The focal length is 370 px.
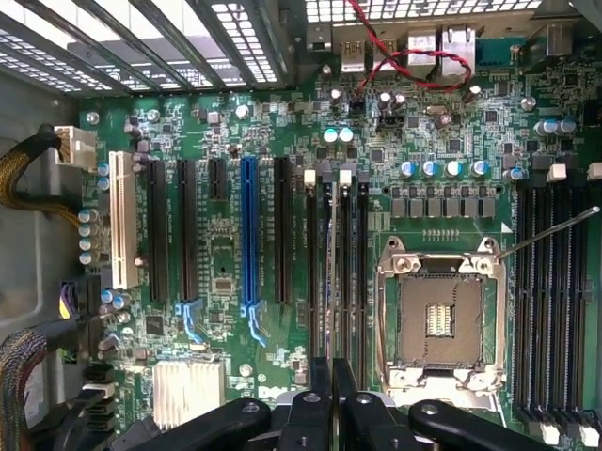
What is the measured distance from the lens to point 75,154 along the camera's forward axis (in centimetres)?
22.3

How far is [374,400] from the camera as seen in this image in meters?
0.101

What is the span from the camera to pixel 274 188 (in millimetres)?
227

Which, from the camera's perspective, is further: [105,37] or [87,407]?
[87,407]

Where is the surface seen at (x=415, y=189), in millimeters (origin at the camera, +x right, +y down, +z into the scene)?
(70, -25, 224)

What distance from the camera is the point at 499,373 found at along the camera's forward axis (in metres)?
0.224

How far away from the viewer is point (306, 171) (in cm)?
21.3

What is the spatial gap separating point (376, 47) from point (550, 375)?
8.65 inches

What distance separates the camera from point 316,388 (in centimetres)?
11.1

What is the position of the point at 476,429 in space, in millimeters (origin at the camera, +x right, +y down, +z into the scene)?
(40, 46, 84)

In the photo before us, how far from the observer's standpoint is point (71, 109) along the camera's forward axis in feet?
0.801

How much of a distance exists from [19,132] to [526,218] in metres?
0.298

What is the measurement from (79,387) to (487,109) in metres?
0.317

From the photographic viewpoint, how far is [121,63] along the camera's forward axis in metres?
0.193

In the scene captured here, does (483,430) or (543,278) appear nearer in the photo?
(483,430)

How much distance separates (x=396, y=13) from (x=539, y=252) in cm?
15.5

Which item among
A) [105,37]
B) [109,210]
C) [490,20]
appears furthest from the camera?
[109,210]
